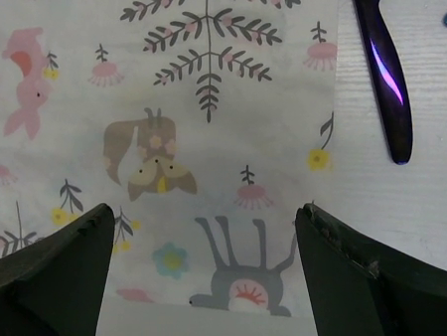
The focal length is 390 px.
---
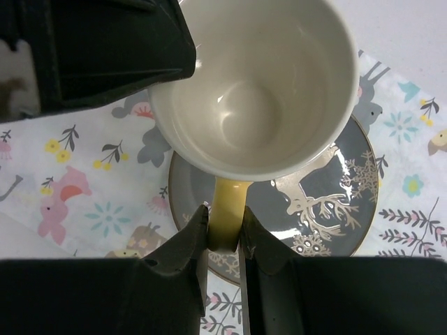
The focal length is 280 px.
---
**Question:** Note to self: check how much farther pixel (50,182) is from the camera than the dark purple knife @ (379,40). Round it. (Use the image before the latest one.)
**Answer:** 0.06 m.

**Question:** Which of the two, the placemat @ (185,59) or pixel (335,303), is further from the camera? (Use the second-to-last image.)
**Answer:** The placemat @ (185,59).

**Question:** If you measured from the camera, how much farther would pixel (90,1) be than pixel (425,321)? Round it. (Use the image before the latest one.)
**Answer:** 0.19 m.

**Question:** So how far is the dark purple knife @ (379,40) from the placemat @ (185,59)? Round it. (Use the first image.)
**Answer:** 0.12 m.

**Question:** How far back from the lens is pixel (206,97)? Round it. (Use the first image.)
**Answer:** 0.25 m.

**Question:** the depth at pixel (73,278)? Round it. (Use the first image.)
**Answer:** 0.10 m.

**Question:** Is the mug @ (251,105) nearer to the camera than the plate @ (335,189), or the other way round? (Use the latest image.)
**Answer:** The mug.

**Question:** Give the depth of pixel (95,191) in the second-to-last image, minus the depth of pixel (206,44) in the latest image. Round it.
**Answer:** 0.15 m.

